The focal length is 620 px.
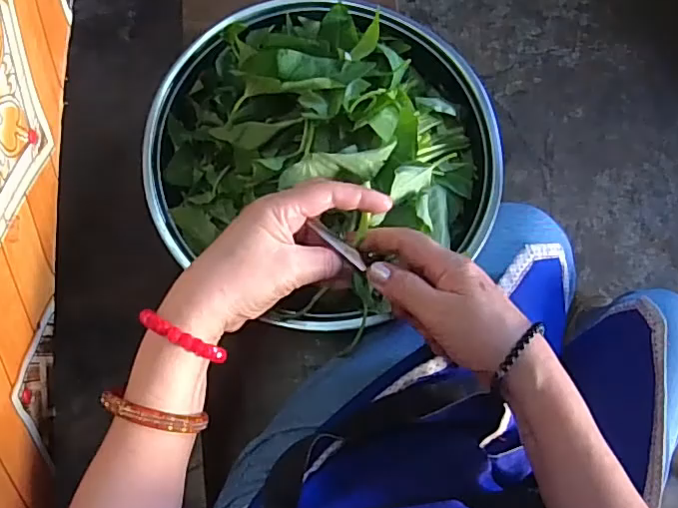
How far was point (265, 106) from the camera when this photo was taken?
1.628ft

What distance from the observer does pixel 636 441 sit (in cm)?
46.5

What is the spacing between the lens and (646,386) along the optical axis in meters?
0.469

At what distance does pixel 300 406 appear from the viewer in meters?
0.480

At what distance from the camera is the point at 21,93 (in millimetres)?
379

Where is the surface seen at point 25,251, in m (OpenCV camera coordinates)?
(-0.210, -0.009, 0.379)

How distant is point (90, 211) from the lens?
1.077 m

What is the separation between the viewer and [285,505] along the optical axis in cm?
36.1

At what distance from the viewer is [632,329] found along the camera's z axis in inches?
19.53

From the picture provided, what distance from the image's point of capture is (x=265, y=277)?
0.378 metres
